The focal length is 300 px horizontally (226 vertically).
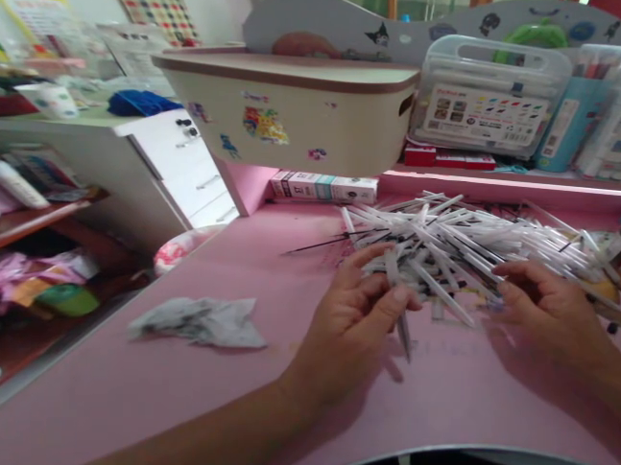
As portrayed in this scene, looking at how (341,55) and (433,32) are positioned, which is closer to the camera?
(433,32)

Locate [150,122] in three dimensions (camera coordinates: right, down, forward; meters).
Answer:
(-0.372, -0.369, 0.870)

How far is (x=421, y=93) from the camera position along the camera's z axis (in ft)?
0.978

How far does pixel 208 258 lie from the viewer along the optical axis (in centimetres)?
47.1

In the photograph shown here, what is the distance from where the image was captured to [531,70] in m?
0.229

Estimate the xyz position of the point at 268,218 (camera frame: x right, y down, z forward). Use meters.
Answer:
(-0.059, -0.034, 0.537)

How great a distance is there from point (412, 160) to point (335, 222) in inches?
7.88

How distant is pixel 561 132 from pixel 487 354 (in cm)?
33.1

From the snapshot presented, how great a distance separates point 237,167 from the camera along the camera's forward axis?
0.473 metres

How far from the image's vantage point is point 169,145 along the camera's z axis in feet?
3.121

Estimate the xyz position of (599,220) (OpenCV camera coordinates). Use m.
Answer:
(0.490, -0.012, 0.394)

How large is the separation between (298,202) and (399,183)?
18.3cm

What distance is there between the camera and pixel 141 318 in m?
0.388

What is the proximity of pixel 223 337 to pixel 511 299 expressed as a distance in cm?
27.0

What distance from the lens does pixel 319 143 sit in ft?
0.983

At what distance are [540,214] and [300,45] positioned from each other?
495 mm

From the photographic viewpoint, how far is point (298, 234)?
0.486 metres

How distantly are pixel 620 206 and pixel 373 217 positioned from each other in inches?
17.04

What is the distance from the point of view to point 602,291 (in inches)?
11.66
